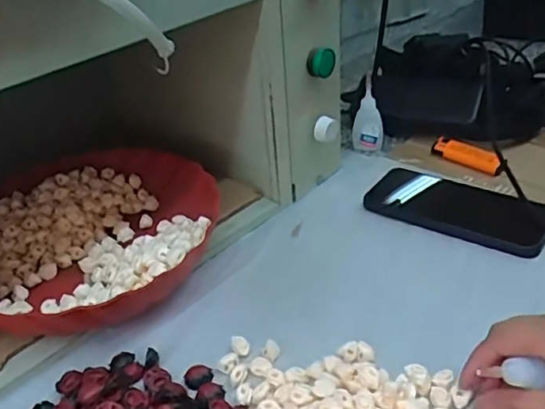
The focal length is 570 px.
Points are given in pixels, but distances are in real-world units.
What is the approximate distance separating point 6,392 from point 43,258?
0.442 feet

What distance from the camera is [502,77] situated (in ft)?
2.45

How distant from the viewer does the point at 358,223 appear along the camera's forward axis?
55.5 cm

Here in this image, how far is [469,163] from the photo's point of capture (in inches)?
25.17

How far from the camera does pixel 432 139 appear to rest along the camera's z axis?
69.4cm

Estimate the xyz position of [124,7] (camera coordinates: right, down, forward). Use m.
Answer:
(-0.093, -0.123, 0.355)

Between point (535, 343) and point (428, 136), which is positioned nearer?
point (535, 343)

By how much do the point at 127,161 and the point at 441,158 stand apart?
349 mm

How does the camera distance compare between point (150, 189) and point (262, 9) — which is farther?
point (150, 189)

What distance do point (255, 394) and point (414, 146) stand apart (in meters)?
0.40

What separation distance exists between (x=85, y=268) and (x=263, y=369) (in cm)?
19.7

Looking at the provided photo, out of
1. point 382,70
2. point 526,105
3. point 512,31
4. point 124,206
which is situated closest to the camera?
point 124,206

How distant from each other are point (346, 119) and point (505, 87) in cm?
20.9

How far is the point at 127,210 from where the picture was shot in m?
0.58

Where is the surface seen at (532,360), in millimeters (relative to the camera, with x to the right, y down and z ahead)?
(156, 94, 349)

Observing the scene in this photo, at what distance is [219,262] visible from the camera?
1.733 ft

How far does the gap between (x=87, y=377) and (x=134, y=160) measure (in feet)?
0.85

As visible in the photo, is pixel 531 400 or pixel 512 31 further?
pixel 512 31

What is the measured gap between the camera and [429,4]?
3.669 feet

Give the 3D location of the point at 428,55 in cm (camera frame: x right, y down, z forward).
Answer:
(20.0, -19.1, 73.9)

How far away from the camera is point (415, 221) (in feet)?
1.79

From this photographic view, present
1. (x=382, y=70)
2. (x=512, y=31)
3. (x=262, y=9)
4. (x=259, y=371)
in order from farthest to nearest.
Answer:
1. (x=512, y=31)
2. (x=382, y=70)
3. (x=262, y=9)
4. (x=259, y=371)

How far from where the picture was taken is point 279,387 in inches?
15.56
